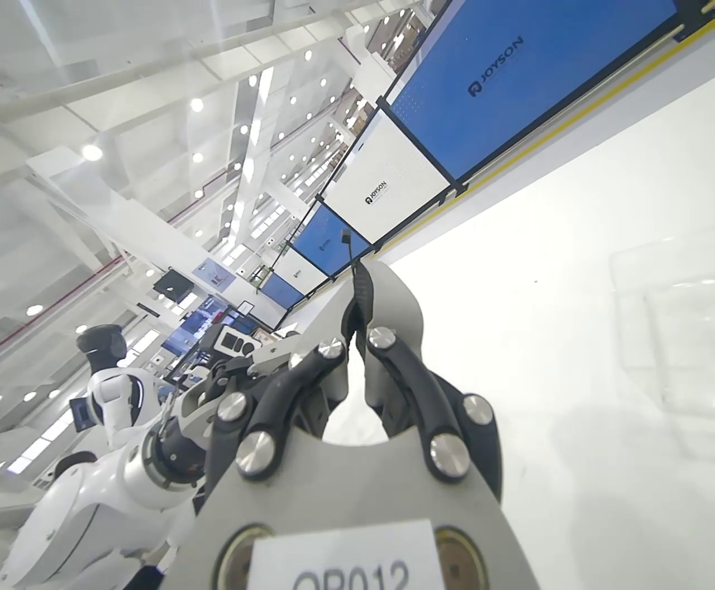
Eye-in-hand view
Please report the distance between the lens and the point at (323, 112).
Answer:
20.8 ft
What depth does the camera see the point at (113, 117) at?
Answer:
11.2 ft
Could you estimate how far the point at (403, 156) is from the camera?
Answer:
7.7 ft
Nearer to camera: the point at (195, 287), or the point at (384, 246)?
Answer:
the point at (384, 246)
I'd like to know which is nearer the camera: the point at (533, 103) or the point at (468, 177).
Answer:
the point at (533, 103)
How much distance lies between the point at (323, 112) and the point at (113, 117), point to point?
Answer:
14.2 ft
